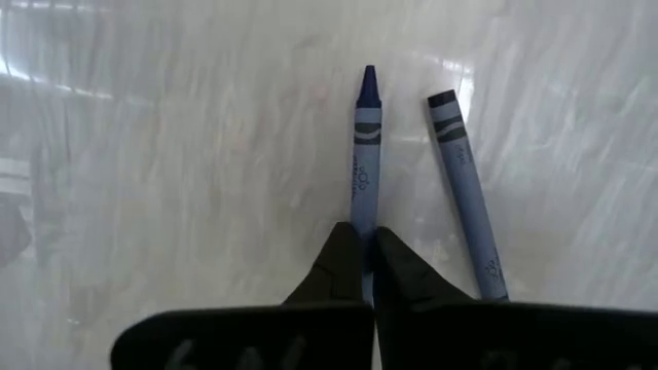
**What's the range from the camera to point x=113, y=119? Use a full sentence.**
Point x=113, y=119 is at a depth of 87 mm.

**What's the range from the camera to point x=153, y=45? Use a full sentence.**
Point x=153, y=45 is at a depth of 83 mm.

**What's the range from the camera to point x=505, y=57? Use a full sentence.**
Point x=505, y=57 is at a depth of 82 mm.

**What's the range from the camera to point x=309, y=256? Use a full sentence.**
Point x=309, y=256 is at a depth of 96 mm.

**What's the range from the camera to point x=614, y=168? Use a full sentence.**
Point x=614, y=168 is at a depth of 89 mm.

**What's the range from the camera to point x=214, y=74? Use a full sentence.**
Point x=214, y=74 is at a depth of 85 mm.

